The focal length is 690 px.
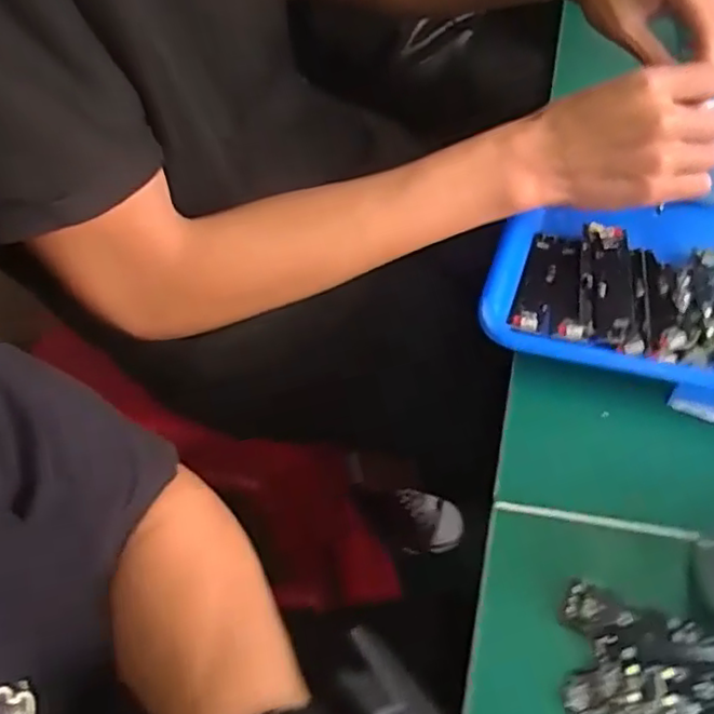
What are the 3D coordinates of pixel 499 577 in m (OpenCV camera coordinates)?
(0.085, 0.123, 0.400)

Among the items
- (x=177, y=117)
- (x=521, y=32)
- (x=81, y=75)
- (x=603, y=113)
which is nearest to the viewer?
(x=81, y=75)

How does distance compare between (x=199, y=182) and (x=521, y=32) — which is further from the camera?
(x=521, y=32)

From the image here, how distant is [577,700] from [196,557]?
0.193m

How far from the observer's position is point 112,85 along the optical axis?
329 mm

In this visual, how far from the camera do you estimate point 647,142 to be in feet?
1.247

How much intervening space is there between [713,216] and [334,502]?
493mm

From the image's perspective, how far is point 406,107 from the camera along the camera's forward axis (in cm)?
79.3

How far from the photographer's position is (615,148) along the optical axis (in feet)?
1.268

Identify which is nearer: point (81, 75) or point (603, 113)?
point (81, 75)

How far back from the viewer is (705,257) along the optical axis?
44.7 cm

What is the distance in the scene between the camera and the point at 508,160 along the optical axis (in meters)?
0.405

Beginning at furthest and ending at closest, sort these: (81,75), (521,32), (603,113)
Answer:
(521,32)
(603,113)
(81,75)

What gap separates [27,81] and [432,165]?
21.4 centimetres

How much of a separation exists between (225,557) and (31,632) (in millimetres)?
86

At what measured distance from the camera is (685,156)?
39.3cm

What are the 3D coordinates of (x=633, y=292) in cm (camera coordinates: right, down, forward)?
(18.7, -4.5, 43.6)

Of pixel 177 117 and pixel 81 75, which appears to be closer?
pixel 81 75

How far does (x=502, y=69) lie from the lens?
75.5cm

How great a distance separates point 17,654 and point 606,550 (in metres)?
0.280

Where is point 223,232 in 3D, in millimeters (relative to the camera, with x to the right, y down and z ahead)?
(-74, -75, 405)

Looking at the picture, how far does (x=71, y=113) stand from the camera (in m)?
0.318

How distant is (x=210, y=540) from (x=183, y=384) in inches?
9.27
